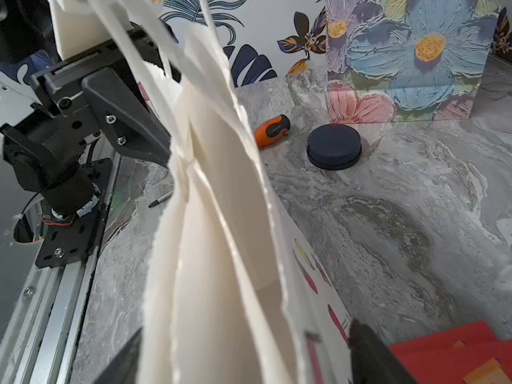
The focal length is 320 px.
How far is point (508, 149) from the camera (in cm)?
43.6
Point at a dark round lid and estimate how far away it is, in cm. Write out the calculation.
Position in the image: (332, 145)
Endpoints: (307, 147), (361, 147)
Span in the image = 361 - 307 = 54 px
Real span ≈ 7.8 cm
Distance from the camera = focal length · real span / span in the image = 320 · 7.8 / 54 = 46.2 cm
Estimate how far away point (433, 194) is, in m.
0.403
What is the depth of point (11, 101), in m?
0.383
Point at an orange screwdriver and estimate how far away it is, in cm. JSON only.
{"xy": [273, 130], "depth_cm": 52.2}
